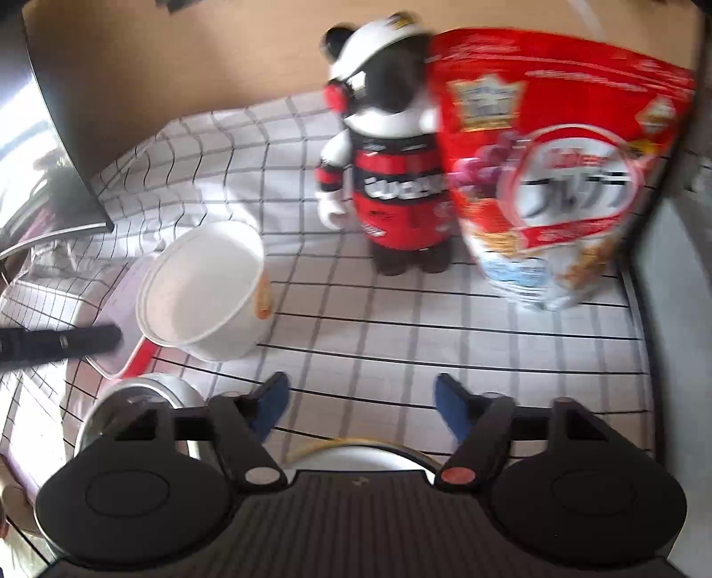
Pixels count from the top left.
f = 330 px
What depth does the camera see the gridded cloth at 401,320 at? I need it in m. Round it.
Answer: ~0.32 meters
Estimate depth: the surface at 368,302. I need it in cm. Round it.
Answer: ~33 centimeters
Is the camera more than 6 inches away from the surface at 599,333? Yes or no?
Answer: yes
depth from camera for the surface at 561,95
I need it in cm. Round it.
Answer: ~15 centimeters
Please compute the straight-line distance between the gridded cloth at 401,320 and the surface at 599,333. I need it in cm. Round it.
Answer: ~21 centimeters
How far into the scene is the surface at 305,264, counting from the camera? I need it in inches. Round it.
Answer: ~15 inches
